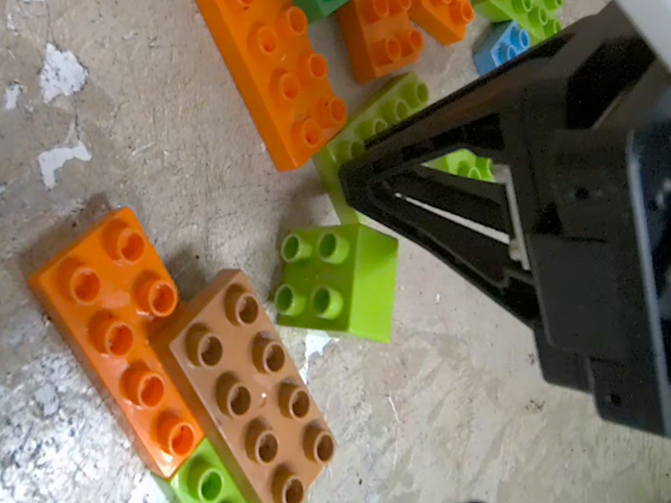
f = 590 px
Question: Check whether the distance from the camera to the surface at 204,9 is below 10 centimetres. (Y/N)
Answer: N

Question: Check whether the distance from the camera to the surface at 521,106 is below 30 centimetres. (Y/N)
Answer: Y

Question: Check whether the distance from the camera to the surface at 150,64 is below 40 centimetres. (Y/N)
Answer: Y

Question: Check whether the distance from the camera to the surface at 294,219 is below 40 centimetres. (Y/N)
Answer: Y

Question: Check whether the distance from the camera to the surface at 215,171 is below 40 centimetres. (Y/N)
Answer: Y

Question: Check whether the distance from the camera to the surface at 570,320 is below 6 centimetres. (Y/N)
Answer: N

